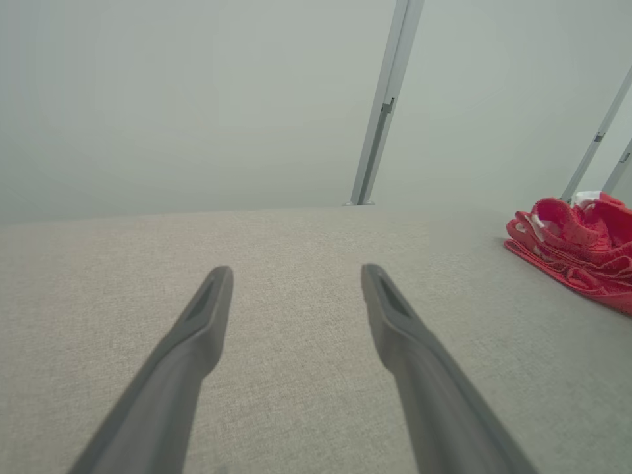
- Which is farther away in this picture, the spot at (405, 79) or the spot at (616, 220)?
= spot at (405, 79)
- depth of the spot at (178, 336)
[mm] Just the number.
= 73
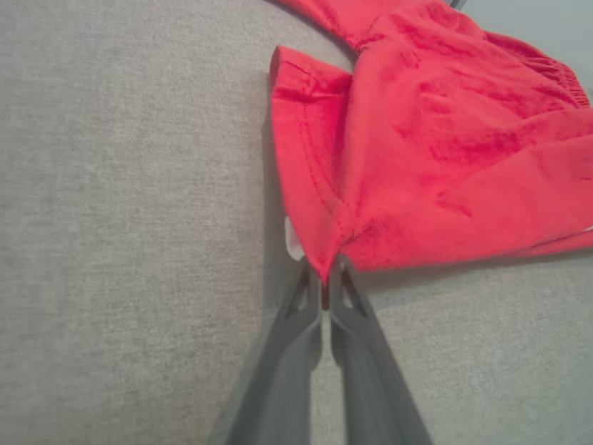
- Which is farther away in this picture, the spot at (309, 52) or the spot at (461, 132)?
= spot at (309, 52)
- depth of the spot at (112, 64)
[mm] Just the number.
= 164
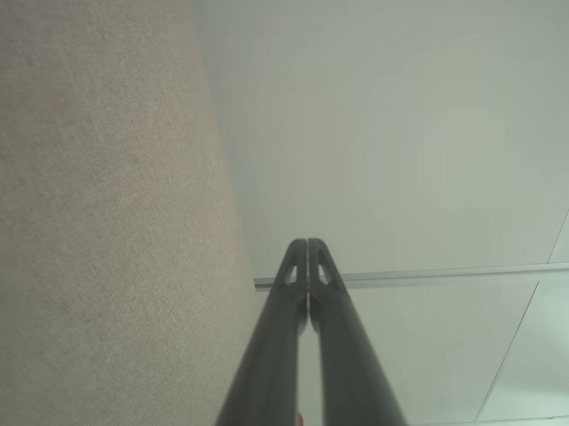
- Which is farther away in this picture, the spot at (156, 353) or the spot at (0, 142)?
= spot at (156, 353)
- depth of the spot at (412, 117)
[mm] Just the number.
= 571
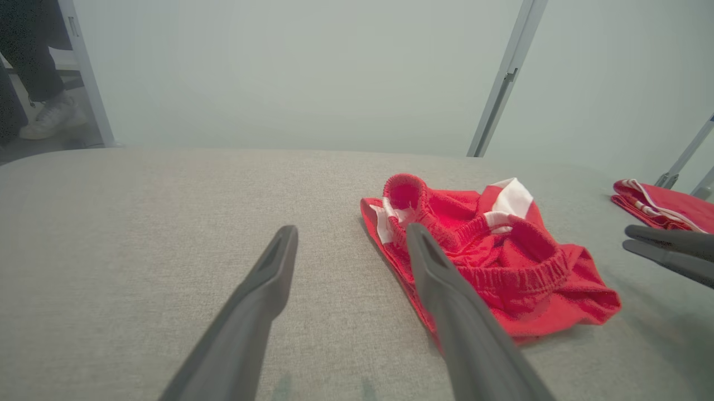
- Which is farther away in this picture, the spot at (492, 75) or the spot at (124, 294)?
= spot at (492, 75)
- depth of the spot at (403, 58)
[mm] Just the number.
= 623
